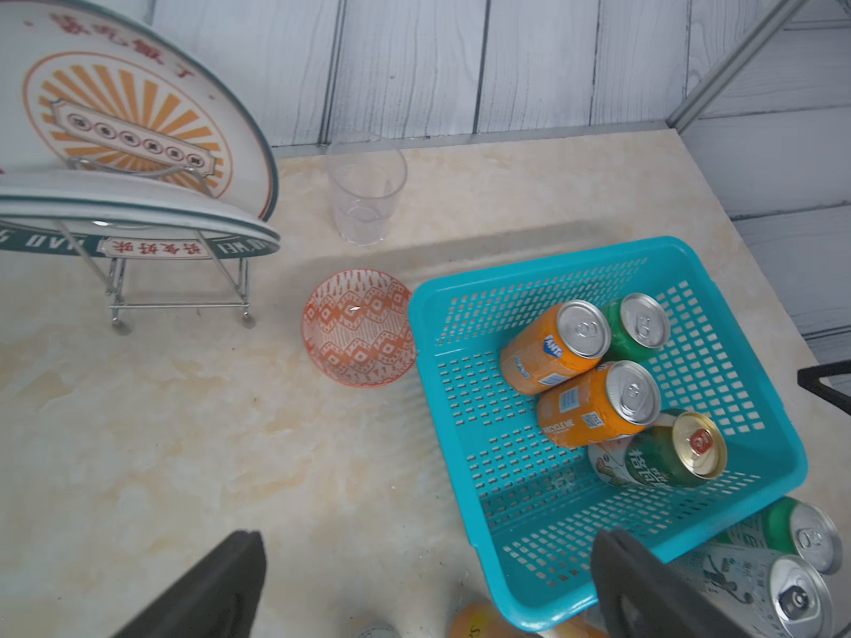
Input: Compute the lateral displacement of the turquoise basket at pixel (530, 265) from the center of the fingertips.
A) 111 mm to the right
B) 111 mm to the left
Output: A
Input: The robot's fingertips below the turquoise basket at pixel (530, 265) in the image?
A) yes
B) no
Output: A
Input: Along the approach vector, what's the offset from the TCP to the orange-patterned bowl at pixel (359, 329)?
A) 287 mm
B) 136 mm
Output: A
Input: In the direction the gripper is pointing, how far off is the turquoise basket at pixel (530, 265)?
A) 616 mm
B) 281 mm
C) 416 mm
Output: B
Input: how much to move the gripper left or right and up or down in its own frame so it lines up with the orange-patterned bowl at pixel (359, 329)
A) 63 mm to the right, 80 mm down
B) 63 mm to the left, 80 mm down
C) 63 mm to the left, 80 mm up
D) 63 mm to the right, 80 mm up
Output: B
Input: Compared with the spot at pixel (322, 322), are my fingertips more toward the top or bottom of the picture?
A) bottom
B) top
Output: A
